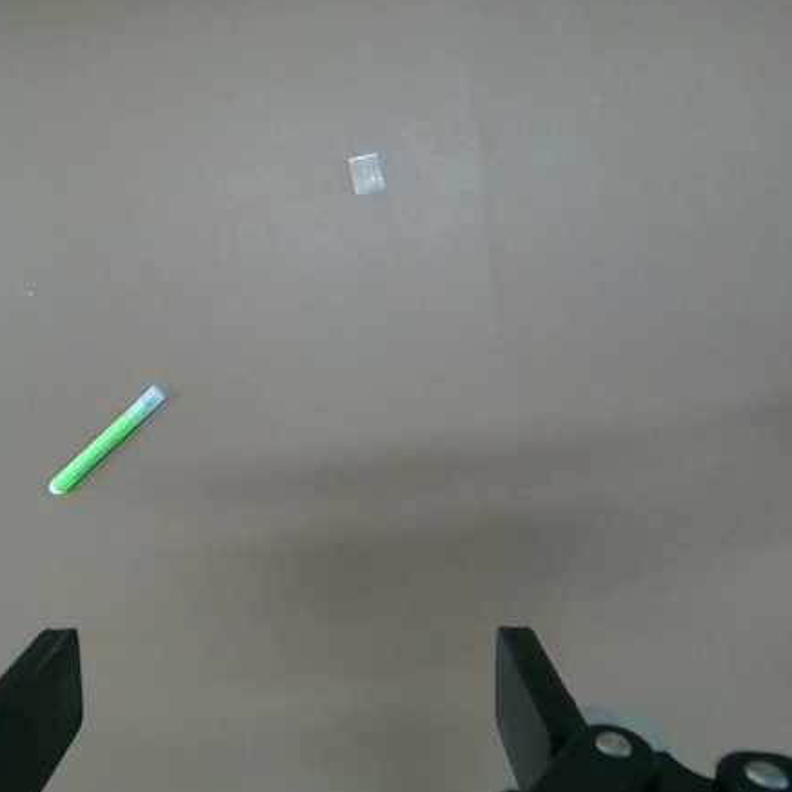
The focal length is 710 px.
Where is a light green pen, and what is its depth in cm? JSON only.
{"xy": [124, 424], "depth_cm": 60.1}
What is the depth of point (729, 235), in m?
0.544
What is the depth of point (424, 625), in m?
0.602
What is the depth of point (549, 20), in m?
0.540
